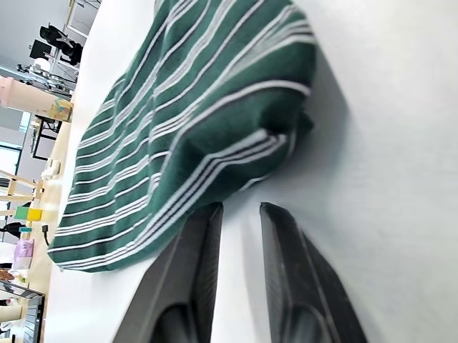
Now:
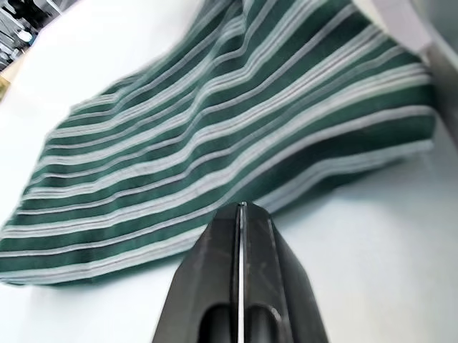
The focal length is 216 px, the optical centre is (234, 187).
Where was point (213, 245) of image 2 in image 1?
on the gripper
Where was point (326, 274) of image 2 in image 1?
[370, 78]
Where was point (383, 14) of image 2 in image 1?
out of view
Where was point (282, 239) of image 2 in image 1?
on the gripper
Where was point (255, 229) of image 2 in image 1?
on the gripper
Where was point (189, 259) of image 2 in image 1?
on the gripper
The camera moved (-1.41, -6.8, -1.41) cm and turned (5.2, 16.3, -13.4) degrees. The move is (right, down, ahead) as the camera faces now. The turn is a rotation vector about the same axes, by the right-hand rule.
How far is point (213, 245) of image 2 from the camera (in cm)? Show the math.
In image 1: it moves with the camera, so can't triangulate
Depth by eye ≈ 6.5 cm
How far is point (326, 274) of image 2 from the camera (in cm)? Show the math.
In image 1: (370, 78)
Lens distortion: small
Corrected for the turn = (370, 78) rotated by (-5.2, -16.3, 13.4) degrees = (308, 136)
Disparity in y = 136 - 274 = -138 px
Pixels from centre = 136 - 187 = -51 px
Depth = (focal length * move down - pixels from centre * move ahead) / disparity = (216 * (-6.8) - (-51) * (-1.41)) / (-138) = (-1468.8 - 71.91) / (-138) = -1540.71 / (-138) = 11.2 cm
